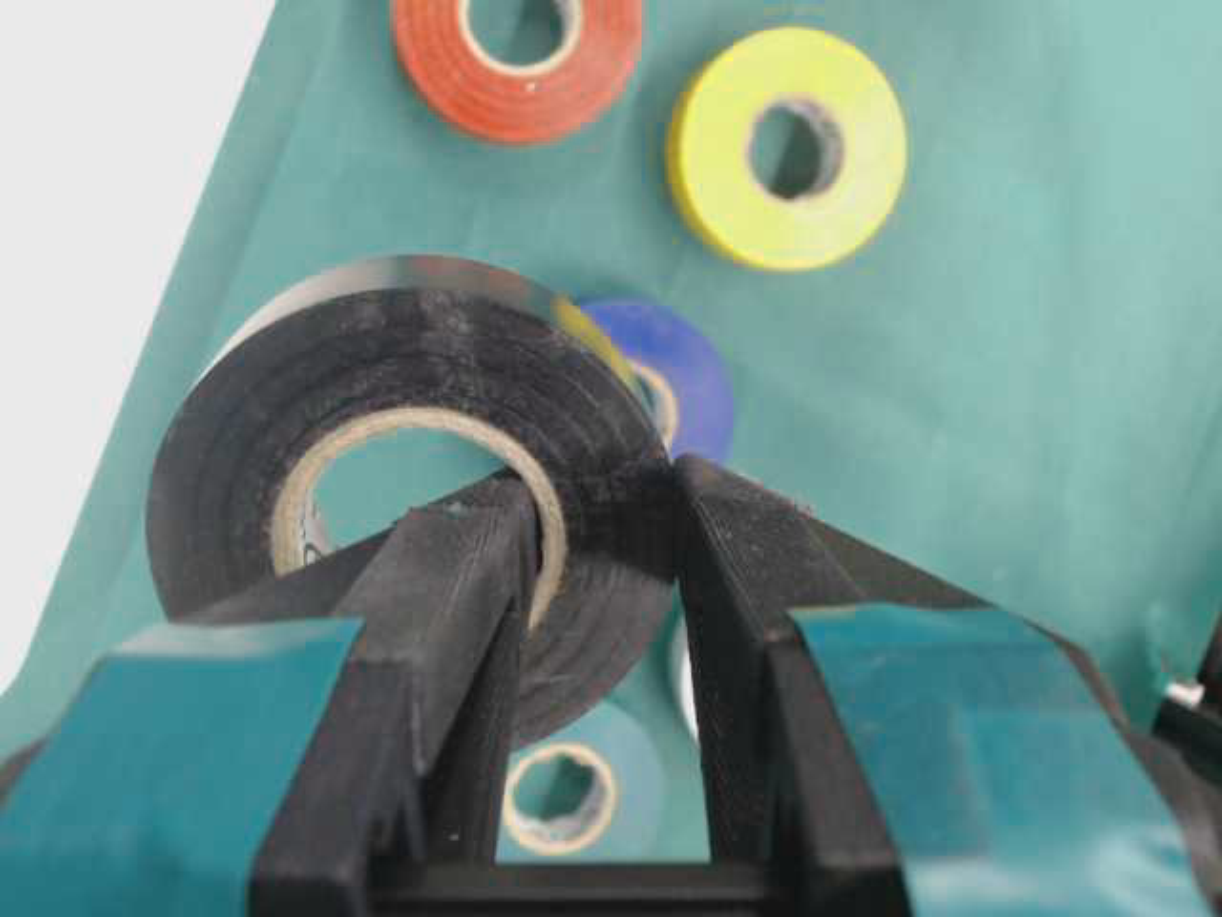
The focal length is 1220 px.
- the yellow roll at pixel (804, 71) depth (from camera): 15.1 inches
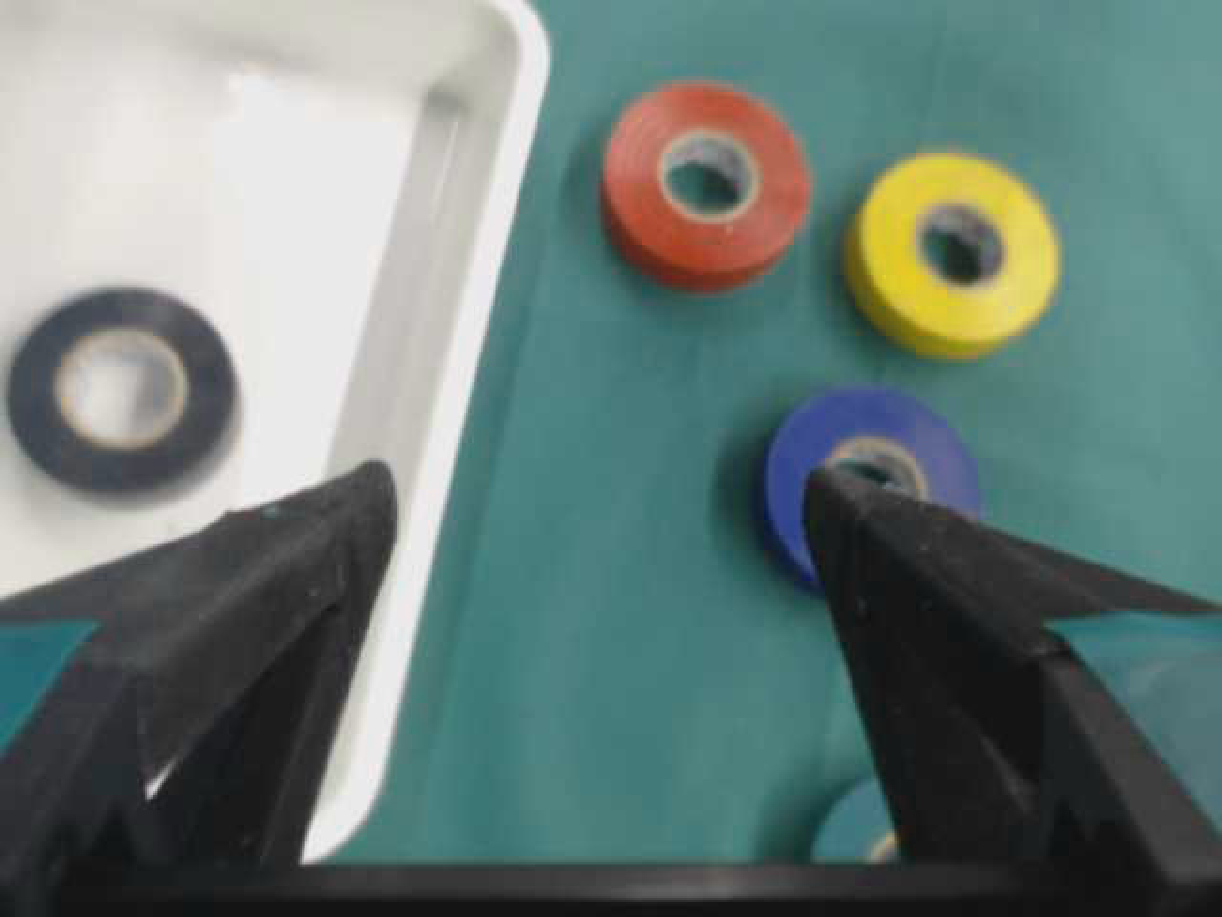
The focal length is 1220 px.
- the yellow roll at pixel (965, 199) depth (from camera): 17.5 inches
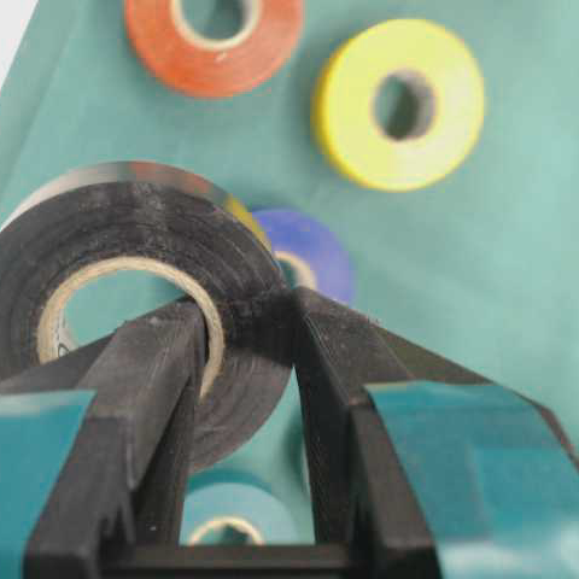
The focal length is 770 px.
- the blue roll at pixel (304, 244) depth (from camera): 13.7 inches
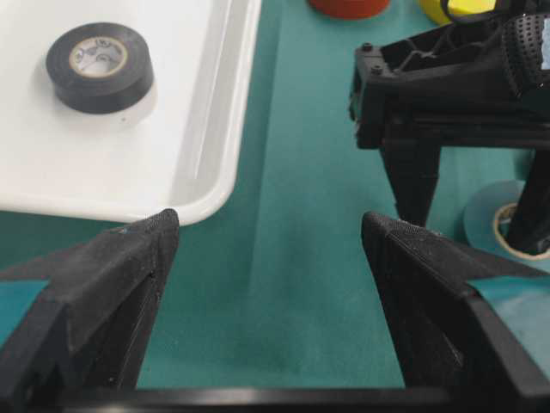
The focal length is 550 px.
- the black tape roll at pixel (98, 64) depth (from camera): 14.9 inches
